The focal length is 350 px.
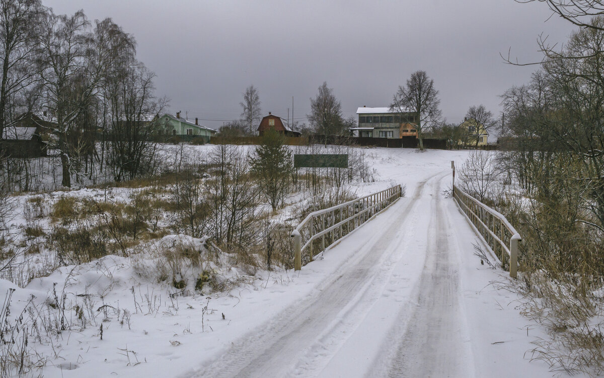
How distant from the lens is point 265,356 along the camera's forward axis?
3902 millimetres

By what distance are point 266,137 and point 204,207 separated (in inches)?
549

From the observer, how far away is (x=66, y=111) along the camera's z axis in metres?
29.0

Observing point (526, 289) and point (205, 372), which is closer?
point (205, 372)

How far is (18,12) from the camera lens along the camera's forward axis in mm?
22750

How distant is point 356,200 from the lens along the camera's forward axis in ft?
41.7

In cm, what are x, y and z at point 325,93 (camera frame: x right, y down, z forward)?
(478, -1897, 6938)

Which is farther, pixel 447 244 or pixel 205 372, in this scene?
pixel 447 244

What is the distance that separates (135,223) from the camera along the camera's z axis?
14.9 meters

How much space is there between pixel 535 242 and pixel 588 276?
6.59ft

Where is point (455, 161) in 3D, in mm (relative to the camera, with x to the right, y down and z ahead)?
(24700, -4487, 55750)

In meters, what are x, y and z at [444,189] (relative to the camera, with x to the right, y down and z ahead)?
(14.65, 0.08, 35.62)

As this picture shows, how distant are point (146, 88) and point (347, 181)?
2275 centimetres

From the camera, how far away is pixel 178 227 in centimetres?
1290

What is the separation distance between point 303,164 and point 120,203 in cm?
1599

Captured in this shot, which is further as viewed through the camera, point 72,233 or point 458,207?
point 458,207

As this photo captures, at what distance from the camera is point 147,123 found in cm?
3725

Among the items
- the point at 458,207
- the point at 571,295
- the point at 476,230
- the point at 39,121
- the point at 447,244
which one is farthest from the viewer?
the point at 39,121

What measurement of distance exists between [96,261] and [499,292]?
7.15 meters

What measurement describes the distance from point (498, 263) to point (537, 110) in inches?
1076

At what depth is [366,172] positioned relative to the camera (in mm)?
42406

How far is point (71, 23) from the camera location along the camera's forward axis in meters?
28.0

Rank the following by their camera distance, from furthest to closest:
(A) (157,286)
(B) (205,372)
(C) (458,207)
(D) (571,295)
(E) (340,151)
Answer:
(E) (340,151)
(C) (458,207)
(A) (157,286)
(D) (571,295)
(B) (205,372)
